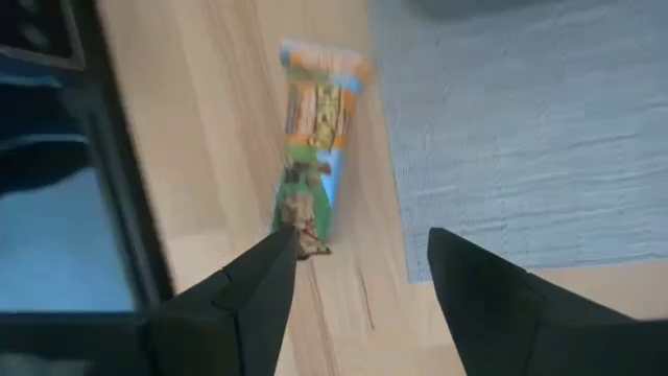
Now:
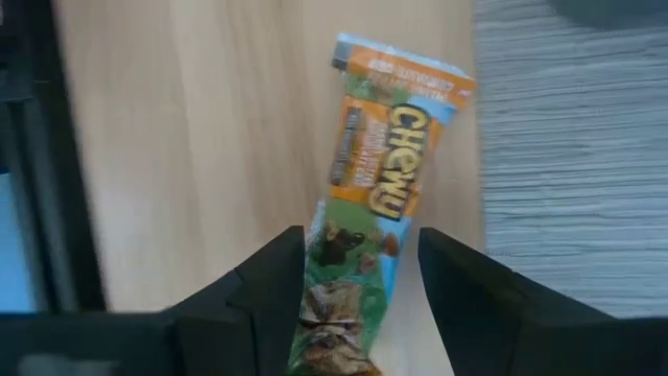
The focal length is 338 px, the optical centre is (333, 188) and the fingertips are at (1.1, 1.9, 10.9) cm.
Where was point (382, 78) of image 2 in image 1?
[312, 68]
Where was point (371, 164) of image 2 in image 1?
[309, 120]
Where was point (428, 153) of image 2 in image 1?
[343, 110]
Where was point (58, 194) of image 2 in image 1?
[125, 177]
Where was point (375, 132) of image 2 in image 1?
[309, 100]
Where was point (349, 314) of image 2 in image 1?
[306, 214]
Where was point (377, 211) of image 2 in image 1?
[316, 148]
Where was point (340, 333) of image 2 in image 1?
[303, 228]
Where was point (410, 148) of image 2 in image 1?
[332, 108]
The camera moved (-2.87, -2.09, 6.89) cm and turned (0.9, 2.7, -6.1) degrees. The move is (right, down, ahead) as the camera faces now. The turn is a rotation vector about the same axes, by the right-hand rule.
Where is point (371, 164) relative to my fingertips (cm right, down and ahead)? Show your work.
Match in image 1: (309, 120)
Lens distortion: small
Without the rotation = (309, 120) rotated by (-0.9, -2.7, 6.1) degrees = (300, 122)
Parallax in x = 300 − 371 = -71 px
Pixels from centre = 300 − 333 = -33 px
Depth = (focal length × move right − pixels from centre × move ahead) / parallax = (338 × (-2.87) − (-33) × 6.89) / (-71) = (-970.06 − (-227.37)) / (-71) = -742.69 / (-71) = 10.5 cm
Right of the camera = (x − centre x) × depth / focal length = (371 − 333) × 10.5 / 338 = 1.2 cm
Down from the camera = (y − centre y) × depth / focal length = (164 − 188) × 10.5 / 338 = -0.7 cm
From the fingertips = (right, down, depth) − fingertips = (1.2, -0.7, 10.5) − (1.1, 1.9, 10.9) = (0.1, -2.6, -0.4) cm
Is that point where the fingertips would close? no
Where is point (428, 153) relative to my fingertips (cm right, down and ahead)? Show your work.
Match in image 1: (343, 110)
Lens distortion: small
Without the rotation = (343, 110) rotated by (-0.9, -2.7, 6.1) degrees = (335, 116)
Parallax in x = 335 − 428 = -93 px
Pixels from centre = 335 − 333 = 2 px
Depth = (focal length × move right − pixels from centre × move ahead) / parallax = (338 × (-2.87) − 2 × 6.89) / (-93) = (-970.06 − 13.78) / (-93) = -983.84 / (-93) = 10.6 cm
Right of the camera = (x − centre x) × depth / focal length = (428 − 333) × 10.6 / 338 = 3.0 cm
Down from the camera = (y − centre y) × depth / focal length = (153 − 188) × 10.6 / 338 = -1.1 cm
From the fingertips = (right, down, depth) − fingertips = (3.0, -1.1, 10.6) − (1.1, 1.9, 10.9) = (1.9, -3.0, -0.3) cm
Is that point where the fingertips would close? no
